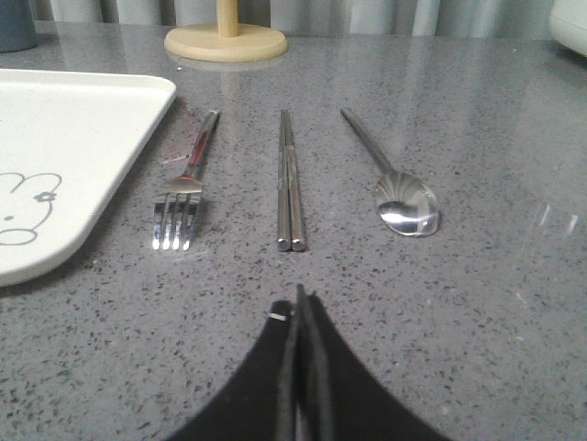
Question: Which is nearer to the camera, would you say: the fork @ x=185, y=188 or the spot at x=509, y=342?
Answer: spot at x=509, y=342

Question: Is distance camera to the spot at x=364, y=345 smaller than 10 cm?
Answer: No.

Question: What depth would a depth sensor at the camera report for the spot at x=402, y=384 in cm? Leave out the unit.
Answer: 17

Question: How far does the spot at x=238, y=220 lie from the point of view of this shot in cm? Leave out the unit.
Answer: 25

